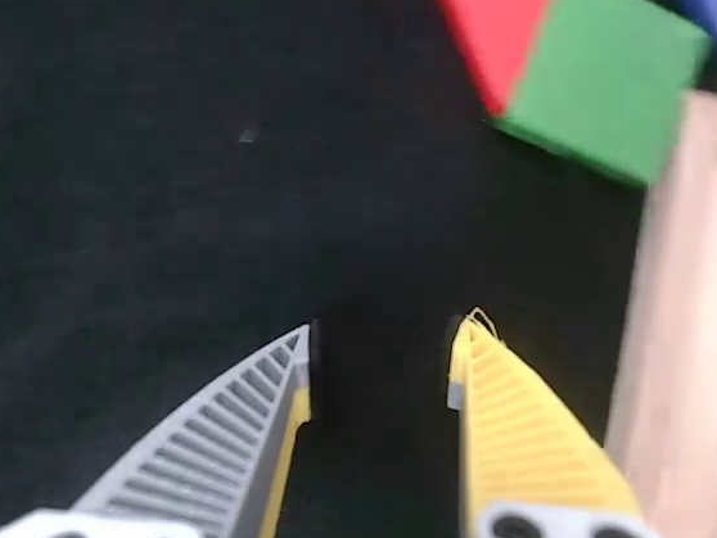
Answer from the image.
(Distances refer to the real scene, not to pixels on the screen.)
Measured point to point, the spot at pixel 82,403 and the spot at pixel 423,414 are 2.8 inches apart.
The real-world distance between the spot at pixel 676,203 and the spot at pixel 266,68 is approximately 3.6 inches.
The range from the camera to the spot at pixel 423,414 is 5.2 inches.
The spot at pixel 266,68 is at a depth of 4.7 inches.
